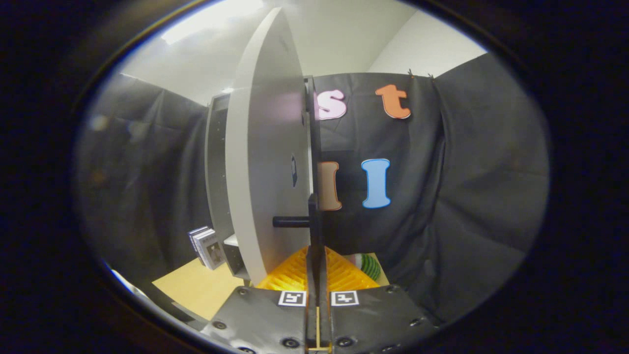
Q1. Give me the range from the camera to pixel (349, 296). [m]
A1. 0.061 metres

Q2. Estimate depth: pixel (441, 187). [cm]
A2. 71.7 centimetres

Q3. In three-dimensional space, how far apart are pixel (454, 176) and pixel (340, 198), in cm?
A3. 65.8 centimetres

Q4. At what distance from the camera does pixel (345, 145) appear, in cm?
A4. 83.1 centimetres

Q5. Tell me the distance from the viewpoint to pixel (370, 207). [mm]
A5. 857 millimetres

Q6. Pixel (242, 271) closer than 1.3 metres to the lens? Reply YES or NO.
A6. YES

